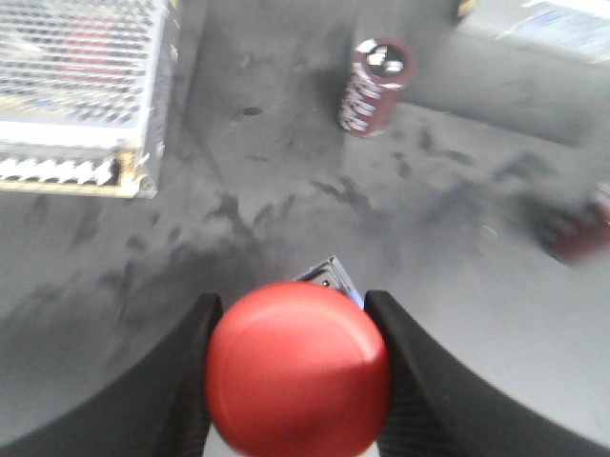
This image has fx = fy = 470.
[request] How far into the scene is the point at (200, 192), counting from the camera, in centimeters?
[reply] 26.0 centimeters.
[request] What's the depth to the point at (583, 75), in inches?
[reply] 12.0 inches.
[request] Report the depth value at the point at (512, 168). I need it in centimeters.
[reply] 27.7 centimeters.
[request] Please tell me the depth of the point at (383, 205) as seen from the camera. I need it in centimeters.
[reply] 26.4 centimeters.
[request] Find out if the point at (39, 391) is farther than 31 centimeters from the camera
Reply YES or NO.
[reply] NO.
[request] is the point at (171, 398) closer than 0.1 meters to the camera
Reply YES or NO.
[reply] YES.
